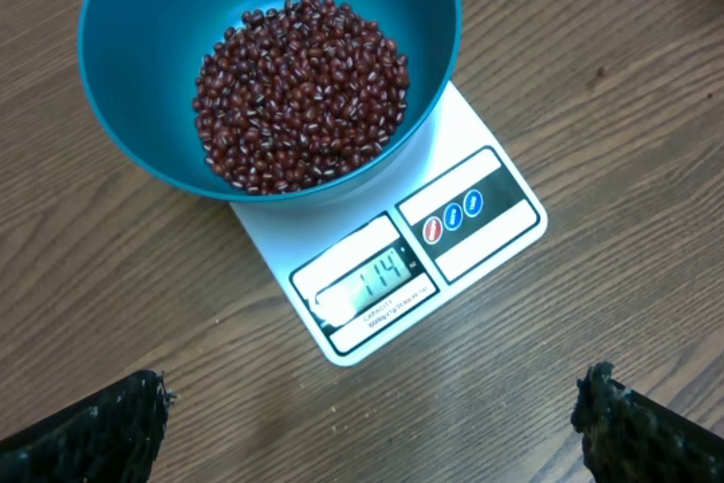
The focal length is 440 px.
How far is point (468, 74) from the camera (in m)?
0.291
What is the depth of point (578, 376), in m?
0.250
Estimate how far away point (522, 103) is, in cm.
28.6
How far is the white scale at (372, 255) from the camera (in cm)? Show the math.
True span ≈ 15.2 cm
Edge pixels: (283, 291), (503, 149)
Span in pixels = √((503 - 283)² + (291 - 149)²) = 262 px
Distance = focal length × true span / span in pixels = 440 × 15.2 / 262 = 25.5 cm
